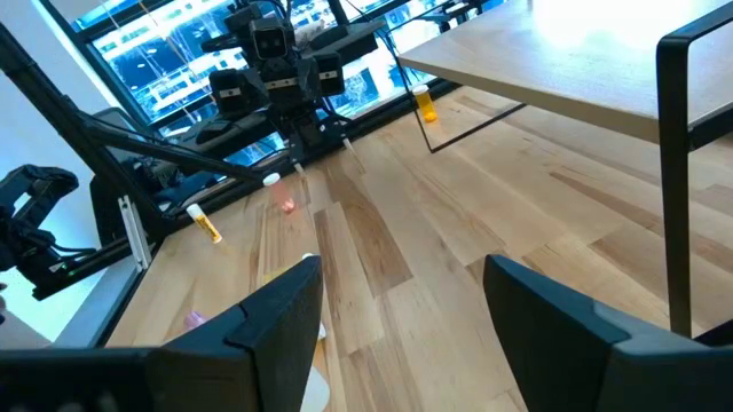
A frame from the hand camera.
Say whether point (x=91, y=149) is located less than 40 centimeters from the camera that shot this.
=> nope
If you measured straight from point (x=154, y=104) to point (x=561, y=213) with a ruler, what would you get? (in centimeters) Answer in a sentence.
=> The vector from point (x=154, y=104) to point (x=561, y=213) has a length of 198.7 centimeters.
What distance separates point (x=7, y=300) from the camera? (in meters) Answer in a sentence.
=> From the viewpoint of this photo, point (x=7, y=300) is 0.691 meters away.
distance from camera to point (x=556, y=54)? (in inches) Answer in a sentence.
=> The depth of point (x=556, y=54) is 9.7 inches.
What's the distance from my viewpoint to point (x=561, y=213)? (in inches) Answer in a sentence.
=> Along the camera's viewing axis, point (x=561, y=213) is 13.3 inches out.
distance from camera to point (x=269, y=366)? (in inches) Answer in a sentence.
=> Seen from the camera, point (x=269, y=366) lies at a depth of 2.6 inches.
